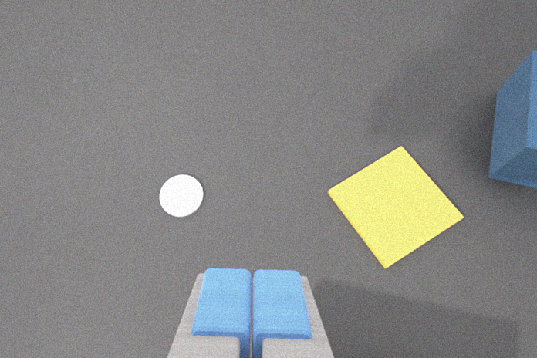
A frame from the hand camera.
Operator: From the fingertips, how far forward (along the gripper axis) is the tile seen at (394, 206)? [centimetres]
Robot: 11.7 centimetres.
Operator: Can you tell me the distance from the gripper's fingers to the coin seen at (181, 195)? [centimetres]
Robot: 13.2 centimetres.
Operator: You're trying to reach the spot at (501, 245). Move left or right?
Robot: Right.
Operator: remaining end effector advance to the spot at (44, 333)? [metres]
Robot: 0.085 metres.
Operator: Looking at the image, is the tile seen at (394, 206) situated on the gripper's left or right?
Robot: Right.
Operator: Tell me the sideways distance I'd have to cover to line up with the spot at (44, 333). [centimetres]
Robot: Left by 9.9 centimetres.
